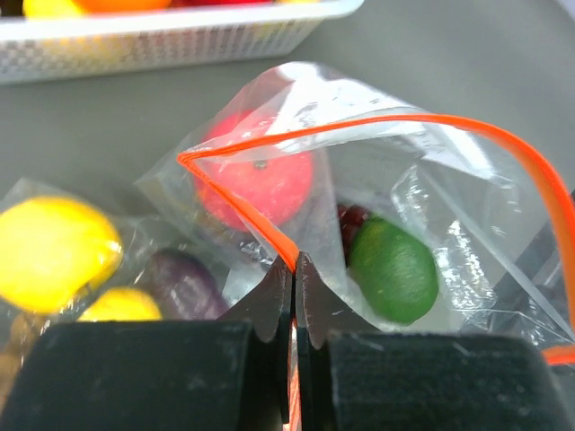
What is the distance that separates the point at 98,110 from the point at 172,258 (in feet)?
0.507

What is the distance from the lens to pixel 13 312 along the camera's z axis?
0.730ft

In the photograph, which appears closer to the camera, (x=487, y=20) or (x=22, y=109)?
(x=22, y=109)

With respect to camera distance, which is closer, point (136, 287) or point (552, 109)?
point (136, 287)

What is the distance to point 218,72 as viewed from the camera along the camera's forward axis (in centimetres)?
34.3

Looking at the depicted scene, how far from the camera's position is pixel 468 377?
3.1 centimetres

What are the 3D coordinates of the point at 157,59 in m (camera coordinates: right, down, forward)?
(-0.118, -0.137, 0.305)

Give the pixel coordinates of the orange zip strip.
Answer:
(405, 118)

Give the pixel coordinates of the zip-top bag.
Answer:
[449,225]

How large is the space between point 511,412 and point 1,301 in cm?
28.4

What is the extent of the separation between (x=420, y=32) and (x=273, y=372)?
0.462 meters

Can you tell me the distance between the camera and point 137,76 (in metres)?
0.323

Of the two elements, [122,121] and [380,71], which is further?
[380,71]

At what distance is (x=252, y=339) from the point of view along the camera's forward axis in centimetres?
3.9

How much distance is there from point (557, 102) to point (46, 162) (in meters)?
0.573

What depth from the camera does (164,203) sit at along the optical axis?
0.304m

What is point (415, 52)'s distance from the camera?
40.5 cm

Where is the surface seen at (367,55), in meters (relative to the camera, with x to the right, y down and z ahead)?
(0.083, -0.179, 0.388)

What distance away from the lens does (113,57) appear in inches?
11.12
